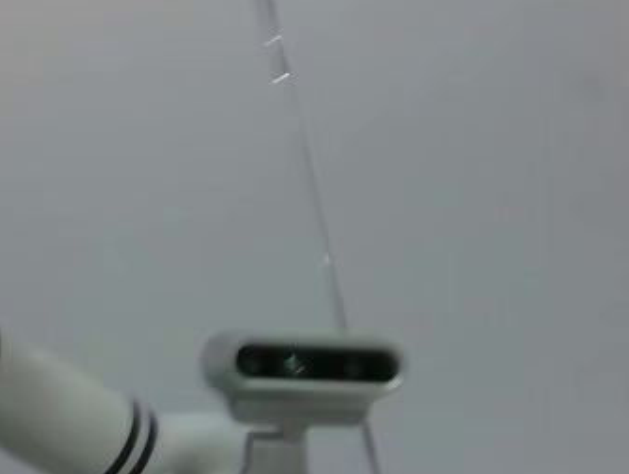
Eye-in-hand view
**Question:** Tell me the distance between the camera and the point at (x=562, y=356).
(A) 90.6 cm (B) 44.9 cm
**Answer:** (A) 90.6 cm

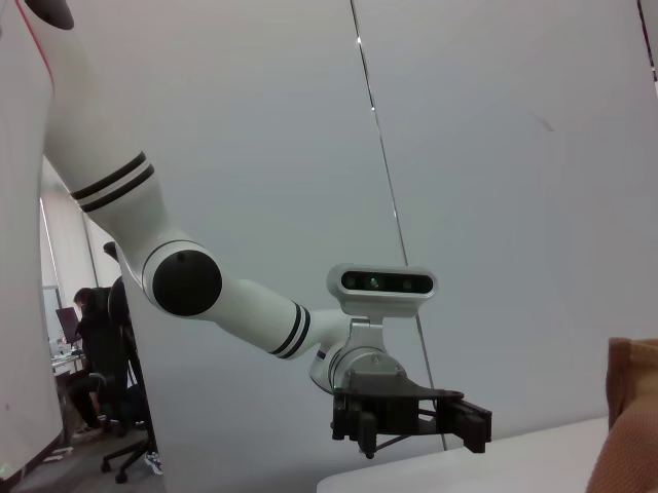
**Question:** Tell me the distance between the camera and the point at (x=185, y=441).
(A) 90.3 cm (B) 661.7 cm (C) 175.4 cm (D) 340.7 cm
**Answer:** (A) 90.3 cm

